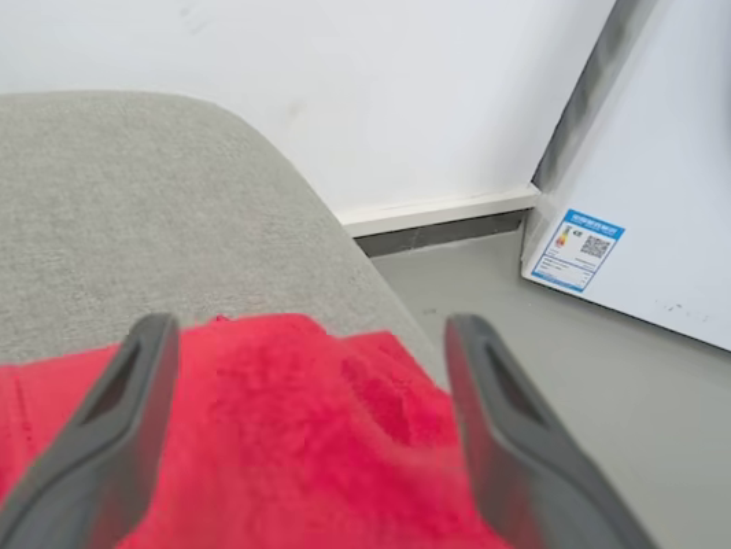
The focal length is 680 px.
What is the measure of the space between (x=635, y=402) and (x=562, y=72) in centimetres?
40.1

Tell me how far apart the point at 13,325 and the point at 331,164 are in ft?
1.77

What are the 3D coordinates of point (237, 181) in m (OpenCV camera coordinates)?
(-0.069, -0.050, 0.359)

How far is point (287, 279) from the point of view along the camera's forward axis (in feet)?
0.99

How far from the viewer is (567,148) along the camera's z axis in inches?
33.57

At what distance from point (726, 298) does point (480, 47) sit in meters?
0.42

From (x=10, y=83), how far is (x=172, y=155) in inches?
10.34

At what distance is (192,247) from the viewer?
0.30 metres

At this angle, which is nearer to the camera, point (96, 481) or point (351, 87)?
point (96, 481)

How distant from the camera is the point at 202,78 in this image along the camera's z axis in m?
0.60

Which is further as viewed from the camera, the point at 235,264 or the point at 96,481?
the point at 235,264

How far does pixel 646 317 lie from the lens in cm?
87.1

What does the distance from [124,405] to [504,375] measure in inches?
2.00

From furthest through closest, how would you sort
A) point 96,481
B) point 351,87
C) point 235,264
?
point 351,87, point 235,264, point 96,481

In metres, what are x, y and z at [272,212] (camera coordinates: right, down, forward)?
(-0.049, -0.033, 0.345)

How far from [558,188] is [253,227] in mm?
582

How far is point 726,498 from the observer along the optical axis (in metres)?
0.74

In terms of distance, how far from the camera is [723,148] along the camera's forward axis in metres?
0.73

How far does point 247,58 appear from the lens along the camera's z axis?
0.62m

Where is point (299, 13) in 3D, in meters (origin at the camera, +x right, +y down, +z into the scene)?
(-0.061, -0.238, 0.613)

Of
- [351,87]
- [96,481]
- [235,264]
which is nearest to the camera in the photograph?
[96,481]

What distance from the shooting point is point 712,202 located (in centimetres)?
76.7
